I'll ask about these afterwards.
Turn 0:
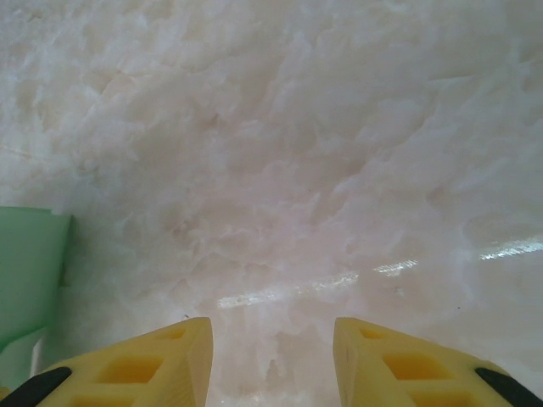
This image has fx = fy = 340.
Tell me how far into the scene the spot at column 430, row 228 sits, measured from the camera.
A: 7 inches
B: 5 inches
A
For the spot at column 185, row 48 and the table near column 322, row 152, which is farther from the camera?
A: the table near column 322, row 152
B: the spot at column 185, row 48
B
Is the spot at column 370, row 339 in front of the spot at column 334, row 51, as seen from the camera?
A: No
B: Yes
B
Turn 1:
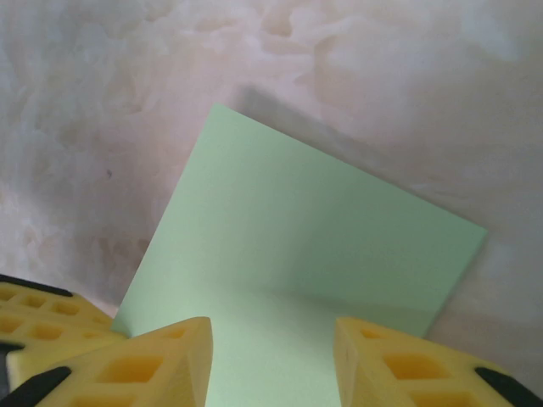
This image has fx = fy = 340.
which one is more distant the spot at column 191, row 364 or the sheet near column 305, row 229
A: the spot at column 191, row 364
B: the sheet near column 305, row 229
B
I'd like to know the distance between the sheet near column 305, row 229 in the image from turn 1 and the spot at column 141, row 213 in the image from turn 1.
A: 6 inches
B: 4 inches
B
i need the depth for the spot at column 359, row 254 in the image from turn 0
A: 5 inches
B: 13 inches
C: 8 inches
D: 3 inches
C
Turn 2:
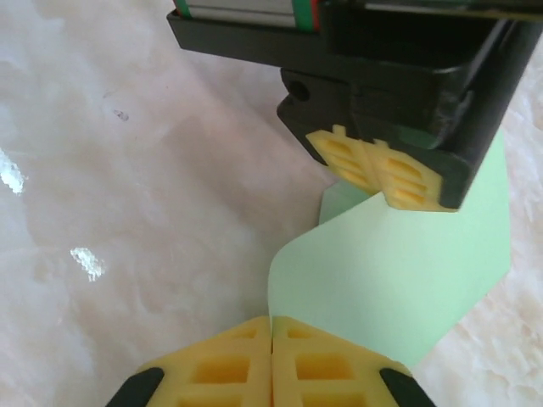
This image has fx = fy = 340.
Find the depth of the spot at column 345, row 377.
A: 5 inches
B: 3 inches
B
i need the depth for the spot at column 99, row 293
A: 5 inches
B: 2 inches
A
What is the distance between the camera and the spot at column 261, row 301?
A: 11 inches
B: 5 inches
B
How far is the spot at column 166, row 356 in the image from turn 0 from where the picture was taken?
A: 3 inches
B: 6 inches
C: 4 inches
A
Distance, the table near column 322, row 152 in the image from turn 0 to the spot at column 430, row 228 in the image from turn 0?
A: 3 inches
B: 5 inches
A
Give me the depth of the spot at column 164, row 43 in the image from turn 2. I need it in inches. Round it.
6 inches
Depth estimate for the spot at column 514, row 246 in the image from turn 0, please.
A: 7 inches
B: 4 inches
A
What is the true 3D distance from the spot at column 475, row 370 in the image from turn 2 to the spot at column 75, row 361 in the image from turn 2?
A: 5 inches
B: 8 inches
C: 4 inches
B
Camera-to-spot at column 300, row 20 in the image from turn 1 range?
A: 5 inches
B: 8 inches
A
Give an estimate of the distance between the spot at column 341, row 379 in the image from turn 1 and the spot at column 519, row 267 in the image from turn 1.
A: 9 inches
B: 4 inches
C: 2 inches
C
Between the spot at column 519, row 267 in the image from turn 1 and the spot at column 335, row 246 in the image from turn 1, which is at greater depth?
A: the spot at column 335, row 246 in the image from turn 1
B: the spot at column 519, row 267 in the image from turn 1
A
